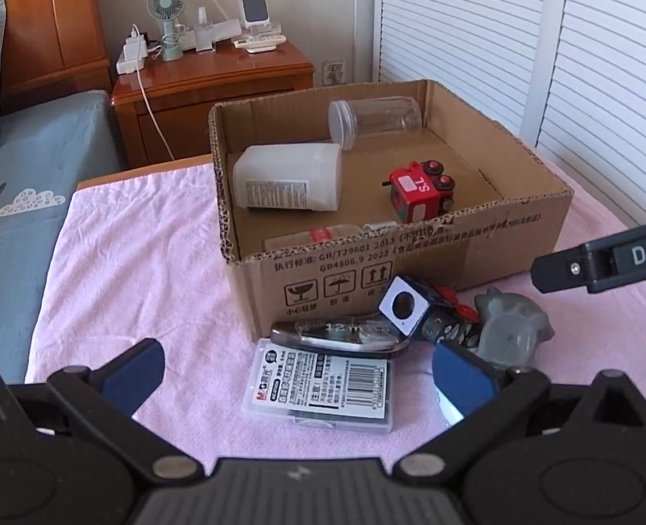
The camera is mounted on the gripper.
Along the camera's viewing axis, pixel <450, 235> is 0.256 metres out.
Along the camera's viewing axis, the flat stationery case at pixel <322, 385> is 0.244 metres out.
Along the camera's viewing axis, the correction tape dispenser at pixel <337, 334> is 0.257 metres out.
Along the camera's viewing axis, pixel <84, 312> is 0.290 metres out.
Along the camera's viewing axis, pixel <60, 172> is 0.615 metres out.
Along the camera's viewing axis, pixel <139, 44> is 0.844 metres out.
